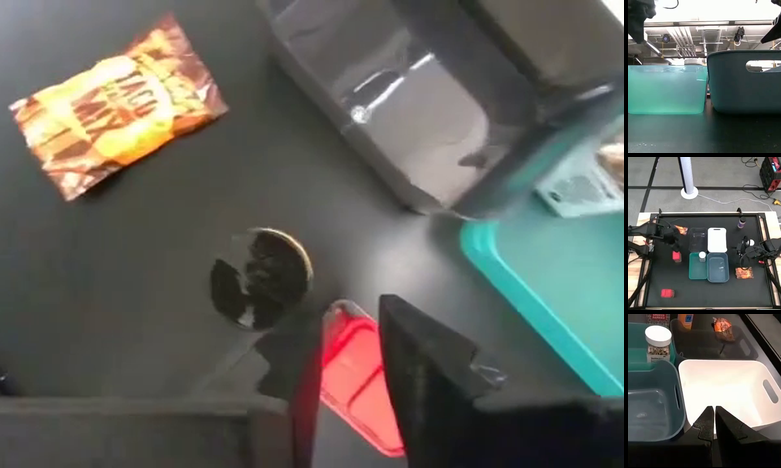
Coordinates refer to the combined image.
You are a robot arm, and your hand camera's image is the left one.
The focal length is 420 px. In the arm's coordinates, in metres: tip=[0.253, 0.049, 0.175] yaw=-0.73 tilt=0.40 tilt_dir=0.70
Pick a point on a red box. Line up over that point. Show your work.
Red box: at (351, 379)
Going straight down, the gripper lands at: (312, 277)
Offset right in the image ≈ 0.015 m
Offset up in the image ≈ -0.048 m
Image right, in the arm's axes = (cos(yaw), sin(yaw)) = (cos(-0.73), sin(-0.73)) = (0.745, -0.667)
Image up, in the arm's axes = (-sin(yaw), cos(yaw)) = (0.667, 0.745)
Move = offset right × image right + offset up × image up = 0.015 × (0.745, -0.667) + (-0.048) × (0.667, 0.745) = (-0.021, -0.046) m
Goal = tip + move = (0.253, 0.049) + (-0.021, -0.046) = (0.232, 0.003) m
Distance to move = √((-0.021)² + (-0.046)²) = 0.051 m
Lined up to begin with (within 0.02 m)? 0.051 ≥ 0.02, so no
